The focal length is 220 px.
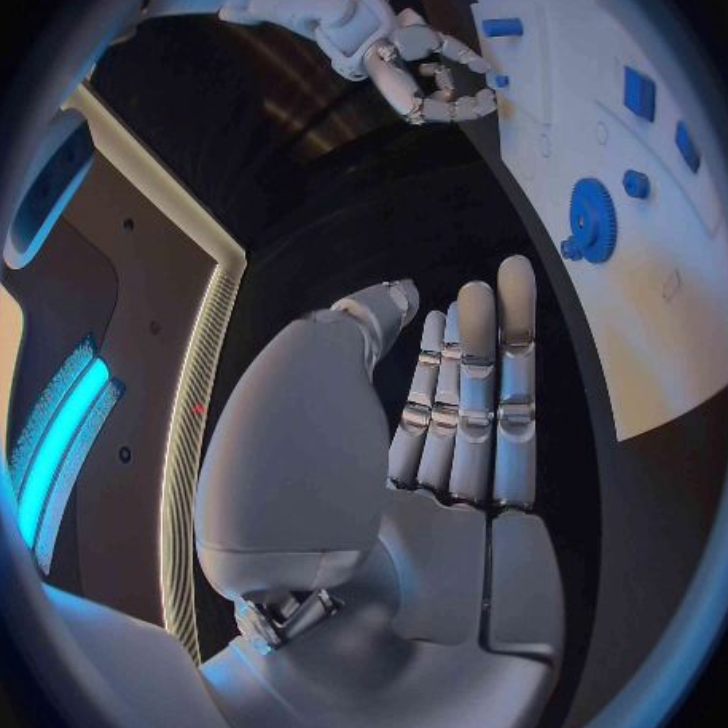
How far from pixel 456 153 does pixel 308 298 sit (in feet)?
3.267

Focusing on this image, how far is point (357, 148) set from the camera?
1.118 metres

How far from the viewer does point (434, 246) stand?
30.95 inches

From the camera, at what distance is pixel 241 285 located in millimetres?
1509

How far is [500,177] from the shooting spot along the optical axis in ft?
1.163

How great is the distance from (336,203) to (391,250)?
569 mm

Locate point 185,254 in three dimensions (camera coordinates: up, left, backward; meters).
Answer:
(0.665, 1.363, -1.243)

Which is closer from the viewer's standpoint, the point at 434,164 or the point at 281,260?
the point at 434,164

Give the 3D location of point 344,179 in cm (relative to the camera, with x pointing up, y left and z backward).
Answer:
(97.5, 13.3, -122.9)

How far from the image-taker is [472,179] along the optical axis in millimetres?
774

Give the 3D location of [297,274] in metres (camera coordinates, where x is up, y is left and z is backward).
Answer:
(0.404, 0.381, -1.158)

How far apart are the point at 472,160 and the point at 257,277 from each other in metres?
1.461

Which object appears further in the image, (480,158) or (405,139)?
(405,139)

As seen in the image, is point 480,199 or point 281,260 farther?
point 281,260

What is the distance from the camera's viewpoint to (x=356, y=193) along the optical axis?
44.13 inches

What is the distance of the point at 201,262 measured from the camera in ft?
4.511

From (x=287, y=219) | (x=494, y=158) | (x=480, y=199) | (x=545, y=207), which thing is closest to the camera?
(x=545, y=207)

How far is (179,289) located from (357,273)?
1335mm

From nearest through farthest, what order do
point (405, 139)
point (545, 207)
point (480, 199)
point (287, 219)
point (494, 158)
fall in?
point (545, 207) < point (494, 158) < point (480, 199) < point (405, 139) < point (287, 219)

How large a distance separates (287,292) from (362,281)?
1.637 ft

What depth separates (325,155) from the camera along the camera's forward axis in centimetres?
114.6

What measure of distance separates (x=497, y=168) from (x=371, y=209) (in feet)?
2.540

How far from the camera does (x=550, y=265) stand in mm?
253
